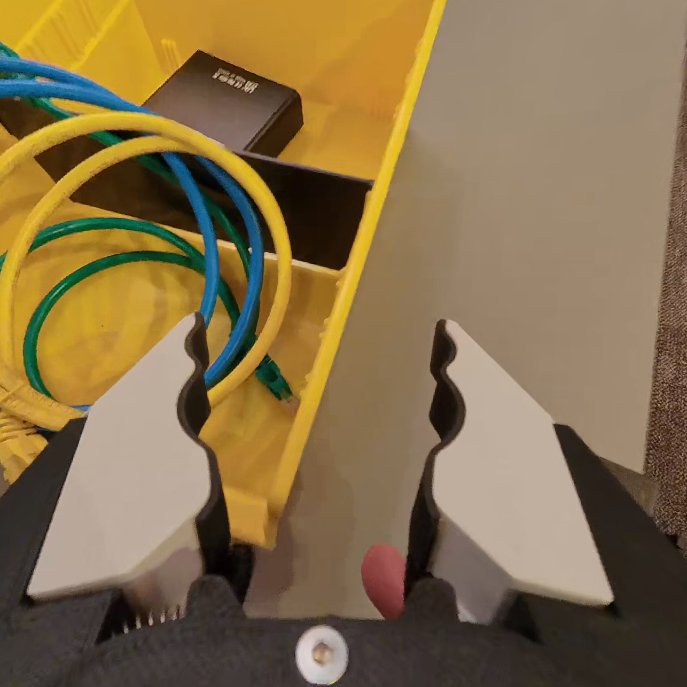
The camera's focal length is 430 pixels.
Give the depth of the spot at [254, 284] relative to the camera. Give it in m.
Roughly 0.194 m.
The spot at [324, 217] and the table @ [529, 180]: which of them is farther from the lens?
The table @ [529, 180] is further away.
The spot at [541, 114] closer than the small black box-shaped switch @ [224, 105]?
no
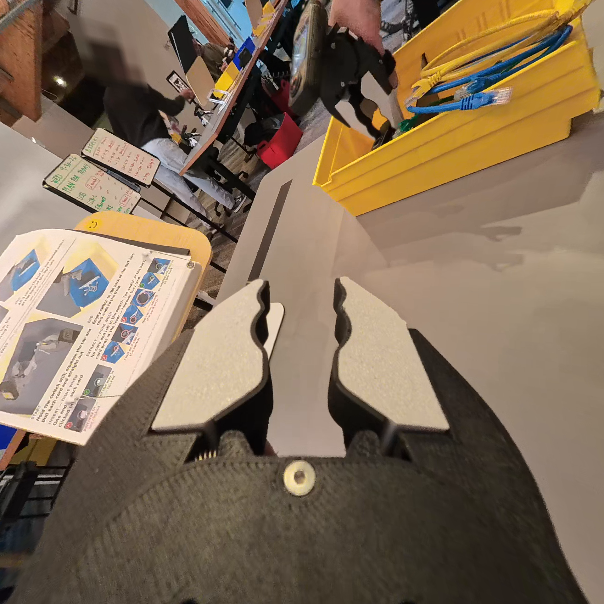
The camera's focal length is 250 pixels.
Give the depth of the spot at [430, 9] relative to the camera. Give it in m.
Roughly 1.179 m.
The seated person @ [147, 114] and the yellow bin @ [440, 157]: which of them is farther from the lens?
The seated person is further away.
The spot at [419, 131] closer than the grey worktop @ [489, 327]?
no
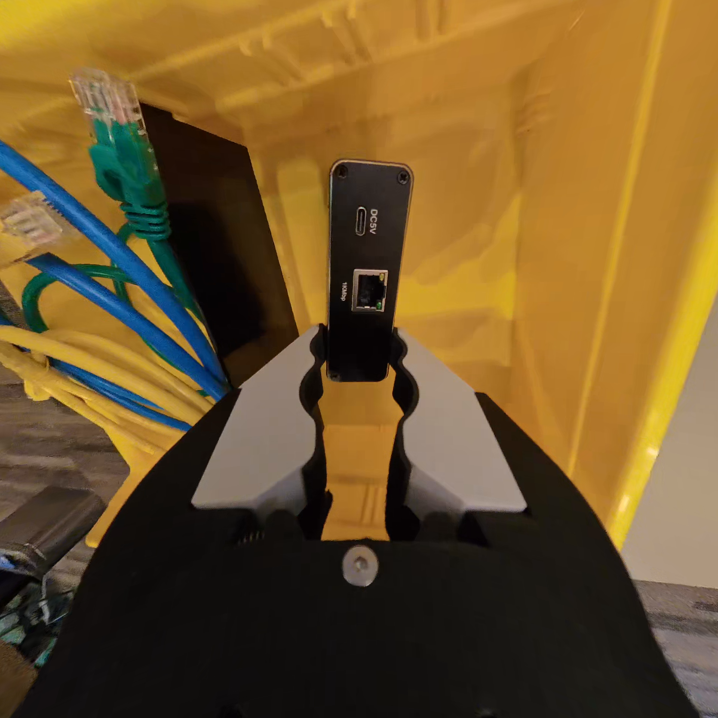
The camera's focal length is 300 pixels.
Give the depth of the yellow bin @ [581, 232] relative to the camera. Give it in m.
Roughly 0.103 m.
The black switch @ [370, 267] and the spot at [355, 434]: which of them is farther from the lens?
The spot at [355, 434] is further away.
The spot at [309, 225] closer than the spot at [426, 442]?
no
